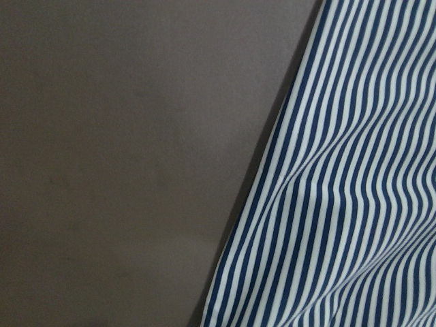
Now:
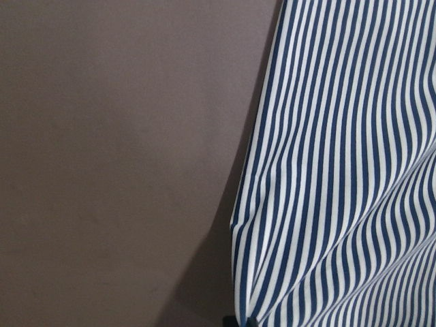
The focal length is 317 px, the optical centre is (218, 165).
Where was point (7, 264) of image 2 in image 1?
out of view
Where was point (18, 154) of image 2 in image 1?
out of view
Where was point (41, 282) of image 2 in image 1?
out of view
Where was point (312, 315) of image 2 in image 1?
out of view
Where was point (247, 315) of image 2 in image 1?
out of view
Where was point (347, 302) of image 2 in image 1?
out of view
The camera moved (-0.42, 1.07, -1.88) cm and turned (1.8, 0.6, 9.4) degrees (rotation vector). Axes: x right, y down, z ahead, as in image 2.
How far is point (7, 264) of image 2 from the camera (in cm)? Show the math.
In image 1: out of view, so can't triangulate
Estimated depth ~ 16.9 cm
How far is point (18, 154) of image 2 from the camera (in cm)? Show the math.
In image 1: out of view, so can't triangulate
Estimated depth ~ 16.8 cm
